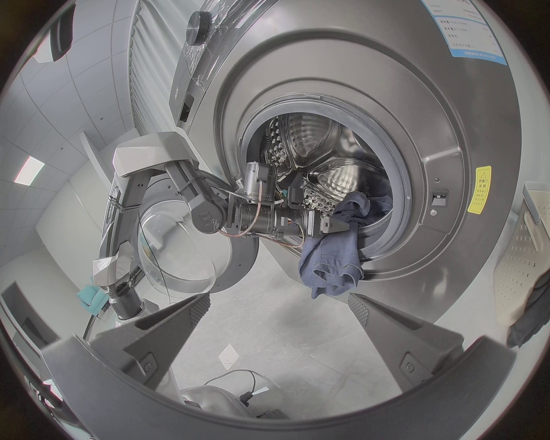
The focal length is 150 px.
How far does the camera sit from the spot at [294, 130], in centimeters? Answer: Close to 49.5 centimeters.
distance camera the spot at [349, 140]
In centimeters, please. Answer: The depth is 38.0 centimeters.
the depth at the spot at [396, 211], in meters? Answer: About 0.157 meters.
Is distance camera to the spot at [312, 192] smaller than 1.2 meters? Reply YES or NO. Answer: YES.
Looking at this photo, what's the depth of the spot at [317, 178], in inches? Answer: It's roughly 23.2 inches from the lens.
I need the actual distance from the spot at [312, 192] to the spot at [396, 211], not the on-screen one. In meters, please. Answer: Roughly 0.460 meters.
